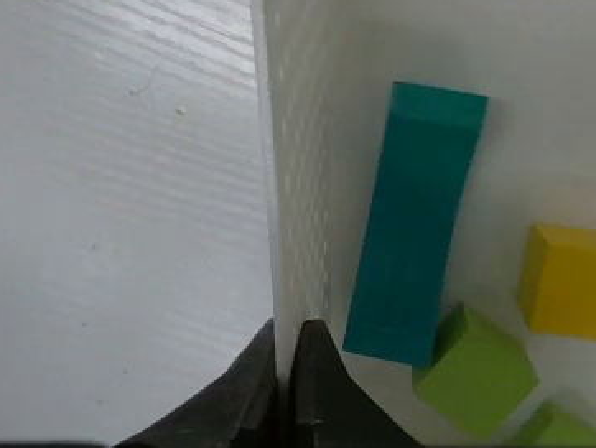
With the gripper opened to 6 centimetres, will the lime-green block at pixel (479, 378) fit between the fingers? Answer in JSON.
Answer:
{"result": true}
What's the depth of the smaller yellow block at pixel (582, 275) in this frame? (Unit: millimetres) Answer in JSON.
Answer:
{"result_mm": 177}
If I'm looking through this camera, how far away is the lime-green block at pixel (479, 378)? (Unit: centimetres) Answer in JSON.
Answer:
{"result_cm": 19.2}
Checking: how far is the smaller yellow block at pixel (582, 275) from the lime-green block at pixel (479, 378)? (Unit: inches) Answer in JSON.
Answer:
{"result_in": 1.7}
